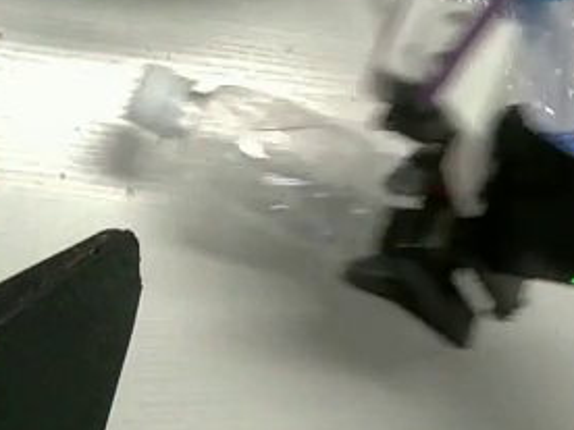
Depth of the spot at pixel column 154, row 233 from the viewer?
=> 448 millimetres
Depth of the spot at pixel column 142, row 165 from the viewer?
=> 448 millimetres
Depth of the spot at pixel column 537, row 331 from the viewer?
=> 516 millimetres
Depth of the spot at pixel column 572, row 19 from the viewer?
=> 511 millimetres
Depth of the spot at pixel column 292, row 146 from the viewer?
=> 474 millimetres
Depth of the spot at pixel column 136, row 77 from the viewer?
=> 451 millimetres
